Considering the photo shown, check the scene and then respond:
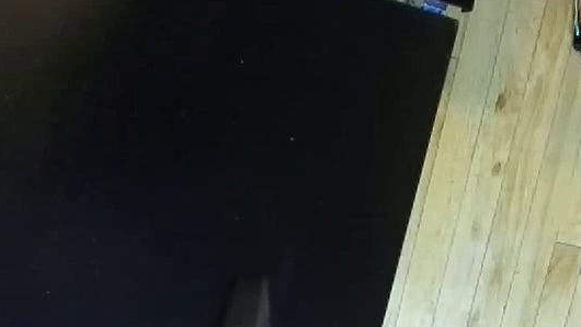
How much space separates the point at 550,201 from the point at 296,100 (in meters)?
1.000

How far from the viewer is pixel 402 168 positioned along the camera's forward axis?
43.1 centimetres

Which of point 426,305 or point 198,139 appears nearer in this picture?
point 198,139

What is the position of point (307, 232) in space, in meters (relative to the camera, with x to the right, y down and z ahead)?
(0.009, 0.036, 0.423)

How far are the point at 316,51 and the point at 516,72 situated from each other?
0.923 meters

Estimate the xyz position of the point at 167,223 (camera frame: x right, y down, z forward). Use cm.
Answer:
(-6.1, 3.0, 40.6)

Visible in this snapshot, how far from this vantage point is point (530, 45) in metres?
1.265

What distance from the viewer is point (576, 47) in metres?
1.286

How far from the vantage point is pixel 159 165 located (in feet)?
1.317

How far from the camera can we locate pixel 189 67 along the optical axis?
39.9 centimetres

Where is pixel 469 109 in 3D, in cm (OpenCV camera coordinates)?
(28.2, -8.5, 125.4)

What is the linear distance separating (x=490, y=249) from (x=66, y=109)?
1.020 metres

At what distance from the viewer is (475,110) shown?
125.6 cm

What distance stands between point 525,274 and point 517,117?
0.867 ft

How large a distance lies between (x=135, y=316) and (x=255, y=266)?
0.216ft

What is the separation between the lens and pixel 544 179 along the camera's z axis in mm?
1302

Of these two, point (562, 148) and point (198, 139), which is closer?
point (198, 139)

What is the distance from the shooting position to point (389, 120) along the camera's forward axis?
42.6 cm

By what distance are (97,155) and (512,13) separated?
3.247 feet

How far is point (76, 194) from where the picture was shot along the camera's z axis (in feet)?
1.293
